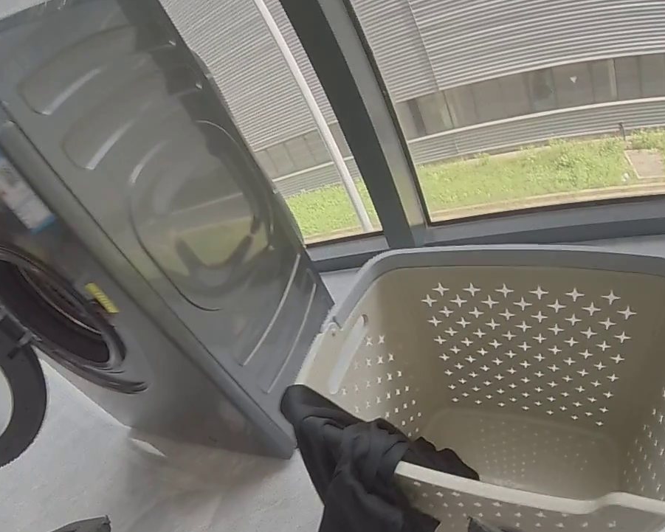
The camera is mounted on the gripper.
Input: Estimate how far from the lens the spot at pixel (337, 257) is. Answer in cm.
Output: 111 cm
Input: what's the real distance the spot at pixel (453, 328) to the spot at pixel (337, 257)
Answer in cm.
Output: 62 cm
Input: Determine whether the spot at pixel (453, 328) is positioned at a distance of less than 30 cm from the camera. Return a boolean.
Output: false
